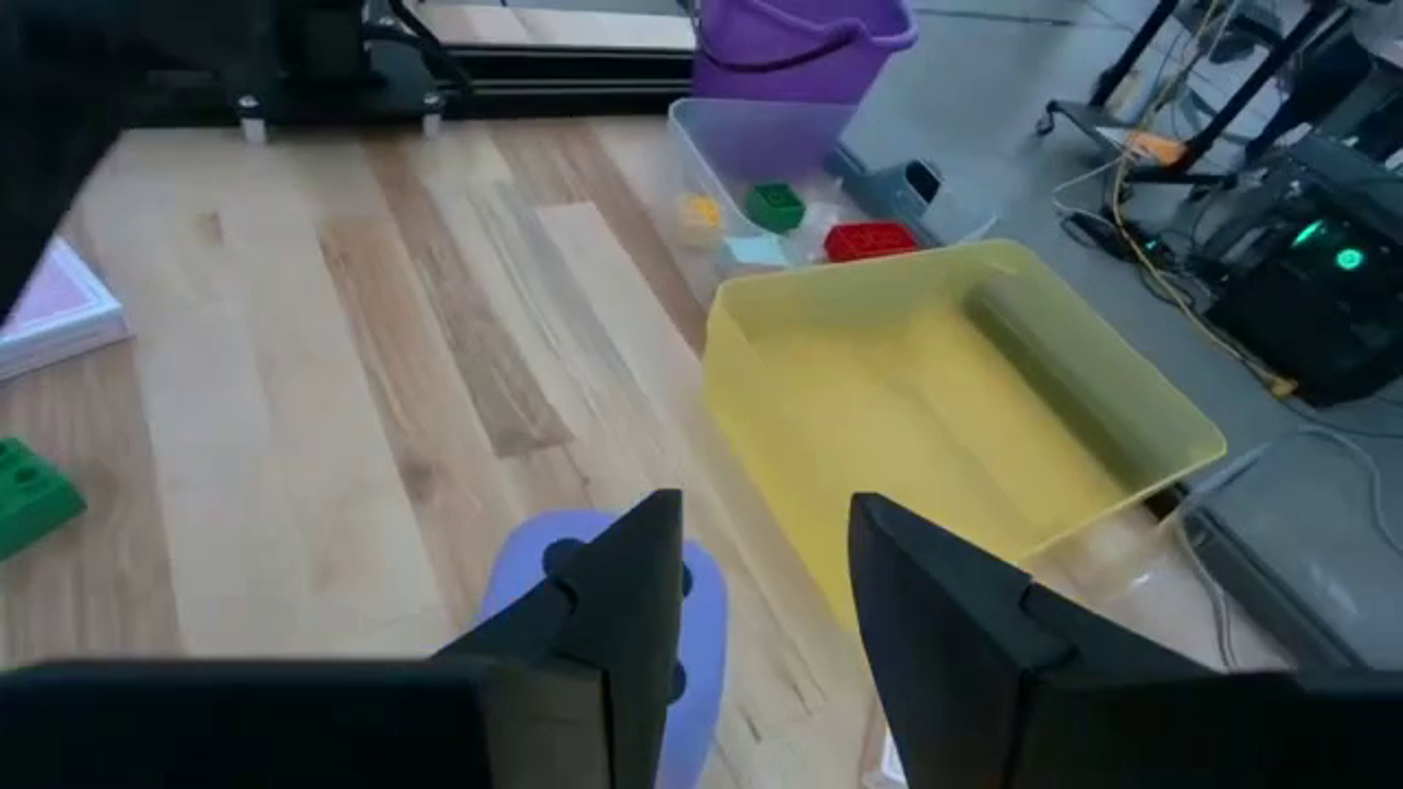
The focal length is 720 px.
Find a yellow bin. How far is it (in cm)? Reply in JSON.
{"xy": [924, 380], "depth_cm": 46.5}
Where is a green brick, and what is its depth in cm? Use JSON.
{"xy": [40, 500], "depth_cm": 25.5}
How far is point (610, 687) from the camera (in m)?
0.06
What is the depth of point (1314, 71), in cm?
252.4
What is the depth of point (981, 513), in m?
0.40
